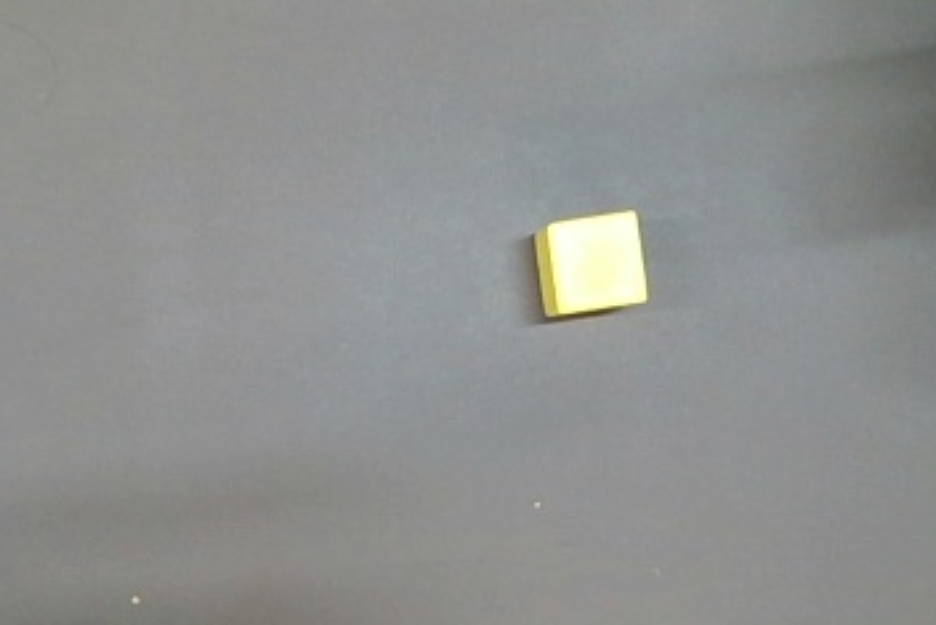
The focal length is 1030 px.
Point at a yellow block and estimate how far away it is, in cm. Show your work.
Position in the image: (594, 264)
Opposite edges: (534, 273), (645, 257)
Apparent size = sqrt((645 - 534)^2 + (273 - 257)^2) = 112 px
Real size: about 6.0 cm
Distance = focal length * real size / apparent size = 1030 * 6.0 / 112 = 55.2 cm
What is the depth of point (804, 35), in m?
0.583
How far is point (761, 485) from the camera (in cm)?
60.5
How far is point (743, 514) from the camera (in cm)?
60.6
